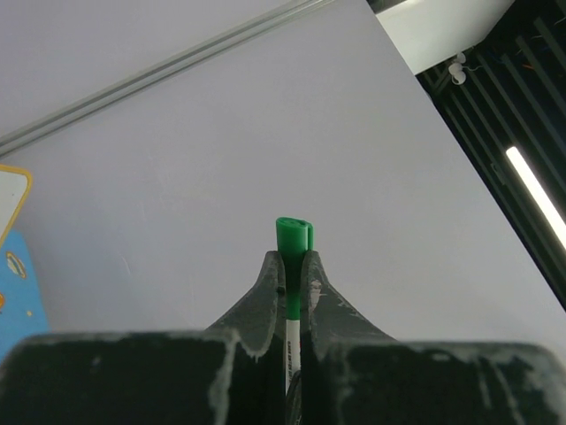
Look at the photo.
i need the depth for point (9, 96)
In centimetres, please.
Estimated at 74.9 centimetres.

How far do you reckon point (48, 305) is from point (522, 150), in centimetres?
I get 201.1 centimetres.

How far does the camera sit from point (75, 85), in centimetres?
Somewhere near 80.0 centimetres.

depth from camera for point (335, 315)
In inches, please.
I'd estimate 3.4 inches.

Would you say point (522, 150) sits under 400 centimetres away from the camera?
Yes

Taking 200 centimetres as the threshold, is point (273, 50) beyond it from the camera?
No

